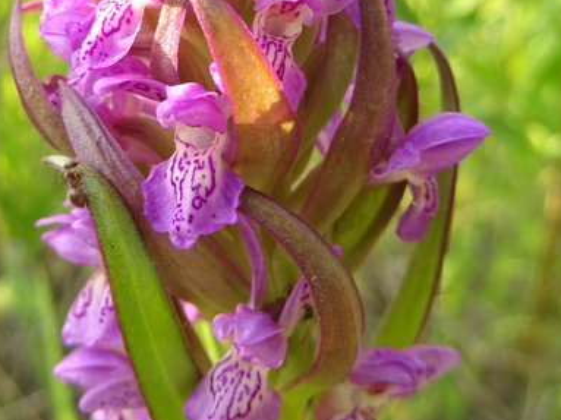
In camera coordinates, the orchid leaf near column 429, row 246 has a depth of 119 mm.
